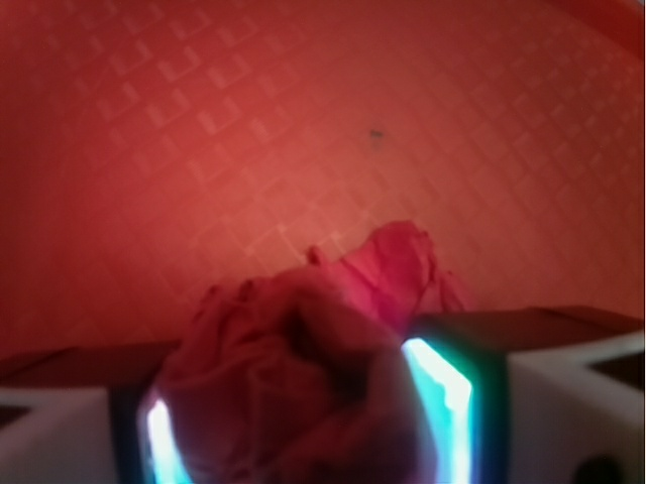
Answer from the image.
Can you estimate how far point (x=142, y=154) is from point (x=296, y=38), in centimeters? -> Taking depth into account, point (x=296, y=38) and point (x=142, y=154) are 5.5 cm apart.
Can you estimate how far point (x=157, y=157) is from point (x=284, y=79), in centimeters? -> Taking depth into account, point (x=284, y=79) and point (x=157, y=157) are 4.1 cm apart.
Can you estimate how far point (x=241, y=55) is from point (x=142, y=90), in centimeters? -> Taking depth into account, point (x=142, y=90) and point (x=241, y=55) are 2.9 cm apart.
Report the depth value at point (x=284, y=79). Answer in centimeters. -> From where the picture was taken, point (x=284, y=79) is about 9.3 cm away.
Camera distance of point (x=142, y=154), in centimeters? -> Point (x=142, y=154) appears at a camera distance of 8.6 cm.
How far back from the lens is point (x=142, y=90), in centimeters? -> Point (x=142, y=90) is at a depth of 8.8 cm.
